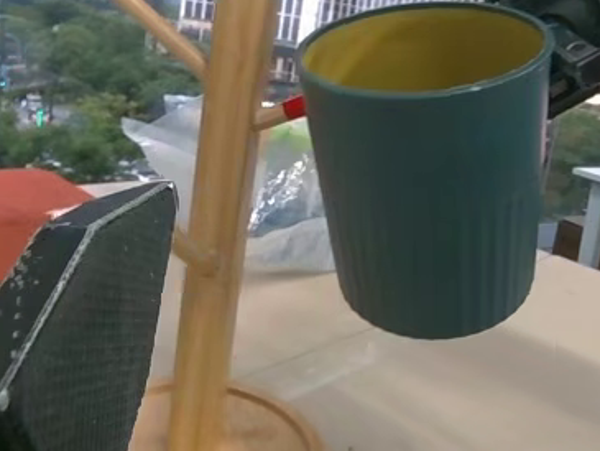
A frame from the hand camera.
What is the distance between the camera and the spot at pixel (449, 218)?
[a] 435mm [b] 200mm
[b] 200mm
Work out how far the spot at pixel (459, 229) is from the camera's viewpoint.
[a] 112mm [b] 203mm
[b] 203mm
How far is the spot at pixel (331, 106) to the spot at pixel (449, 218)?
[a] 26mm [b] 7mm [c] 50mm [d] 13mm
[c] 50mm
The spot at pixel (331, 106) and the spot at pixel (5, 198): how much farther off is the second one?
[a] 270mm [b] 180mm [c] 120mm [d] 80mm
[a] 270mm
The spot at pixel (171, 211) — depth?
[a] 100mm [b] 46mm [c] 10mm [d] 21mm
[a] 100mm
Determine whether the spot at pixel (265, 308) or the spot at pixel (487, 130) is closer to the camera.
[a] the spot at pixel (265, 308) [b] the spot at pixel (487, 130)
[b] the spot at pixel (487, 130)
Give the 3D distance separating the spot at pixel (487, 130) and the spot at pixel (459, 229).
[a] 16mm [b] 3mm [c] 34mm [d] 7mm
[c] 34mm
